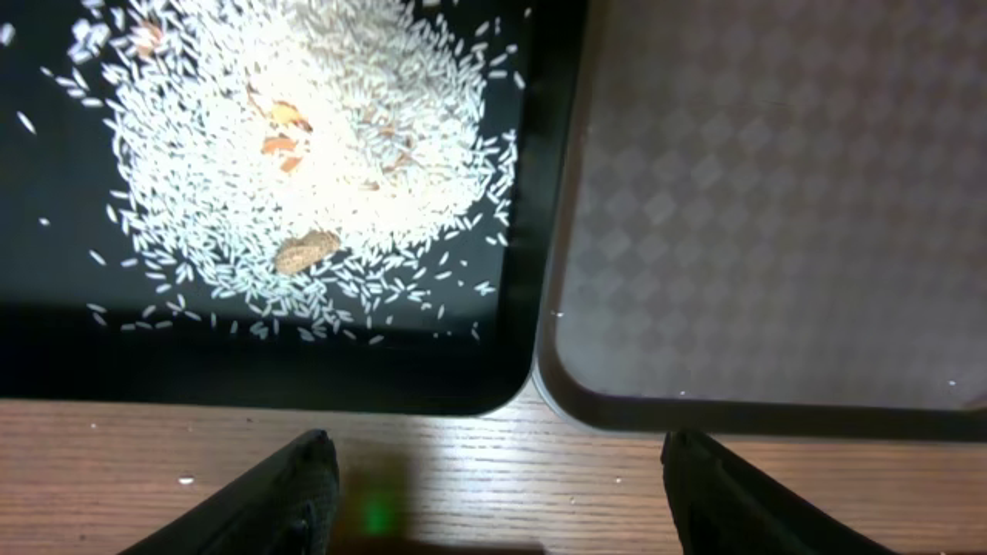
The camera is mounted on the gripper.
<question>What's the distance from my viewpoint to the brown tray seen at (765, 299)? I need it in centimeters.</question>
<answer>23.8 cm</answer>
<question>teleop check: sideways distance from claw to the brown tray seen at (765, 299)? I need it in centimeters.</question>
<answer>right 12.8 cm</answer>
